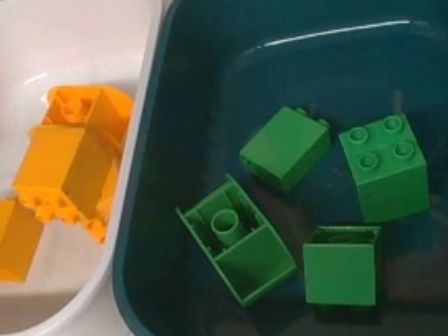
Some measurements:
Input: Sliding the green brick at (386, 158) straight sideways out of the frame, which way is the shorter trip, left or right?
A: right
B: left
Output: A
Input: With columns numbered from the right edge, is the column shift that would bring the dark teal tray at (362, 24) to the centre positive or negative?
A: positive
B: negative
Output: A
